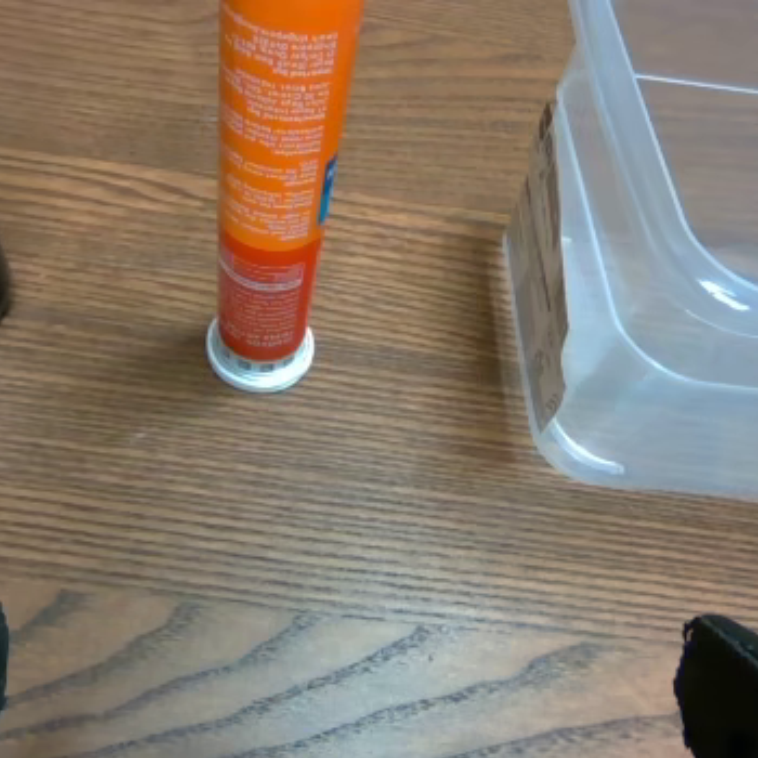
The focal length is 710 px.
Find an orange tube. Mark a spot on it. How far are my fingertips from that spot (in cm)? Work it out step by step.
Where the fingertips would meet: pixel (335, 641), depth ≈ 9.5 cm
Orange tube: pixel (286, 46), depth ≈ 12.5 cm
Ahead = object depth − fingertip depth = 12.5 − 9.5 = 3.0 cm
Right of the fingertips ≈ -0.9 cm
Down from the fingertips ≈ -9.5 cm
Total distance = √(ahead² + right² + down²) = √(3.0² + (-0.9)² + (-9.5)²) = 10.0 cm
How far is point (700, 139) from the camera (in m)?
0.29
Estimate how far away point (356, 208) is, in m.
0.27
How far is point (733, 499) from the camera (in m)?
0.23
